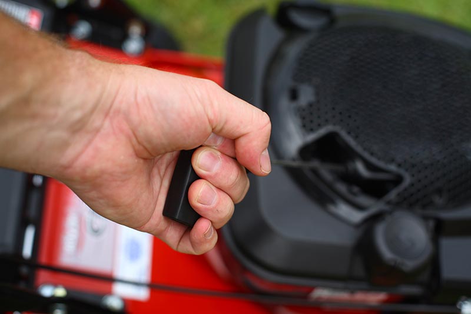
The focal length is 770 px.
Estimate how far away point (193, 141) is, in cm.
45.6
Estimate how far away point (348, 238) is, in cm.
54.0
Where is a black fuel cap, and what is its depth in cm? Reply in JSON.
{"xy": [397, 248], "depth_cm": 51.4}
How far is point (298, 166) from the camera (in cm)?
53.7
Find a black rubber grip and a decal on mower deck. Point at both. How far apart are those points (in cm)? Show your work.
Black rubber grip: pixel (181, 191), depth ≈ 45.9 cm
Decal on mower deck: pixel (106, 249), depth ≈ 60.8 cm
Gap across the image ≈ 8.7 cm
Depth gap = 60.8 - 45.9 = 14.9 cm
Straight-line distance = √(gap across the image² + depth gap²) = √(8.7² + 14.9²) = 17.3 cm
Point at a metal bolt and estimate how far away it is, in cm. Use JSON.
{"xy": [52, 291], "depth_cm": 56.5}
